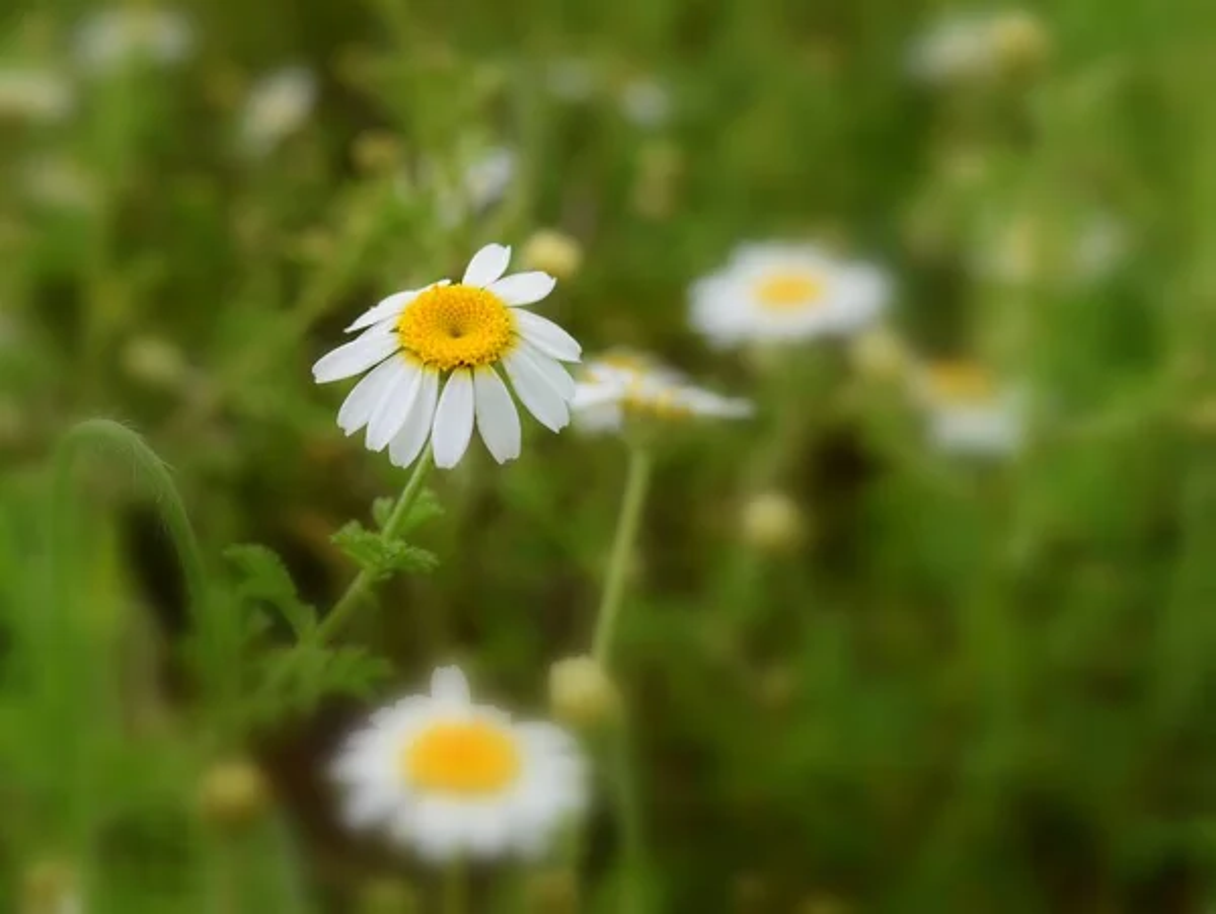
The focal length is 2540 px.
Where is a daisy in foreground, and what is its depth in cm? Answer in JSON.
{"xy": [454, 365], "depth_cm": 26.4}
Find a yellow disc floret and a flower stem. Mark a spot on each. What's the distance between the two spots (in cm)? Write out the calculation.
Yellow disc floret: at (457, 327), depth ~ 26.8 cm
Flower stem: at (621, 552), depth ~ 32.6 cm
Offset across the image ~ 3.1 cm
Depth offset = 32.6 - 26.8 = 5.8 cm
Straight-line distance = sqrt(offset across the image**2 + depth offset**2) = sqrt(3.1**2 + 5.8**2) = 6.6 cm
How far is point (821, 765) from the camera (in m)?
0.43
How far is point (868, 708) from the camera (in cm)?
43.7
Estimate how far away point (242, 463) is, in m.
0.44
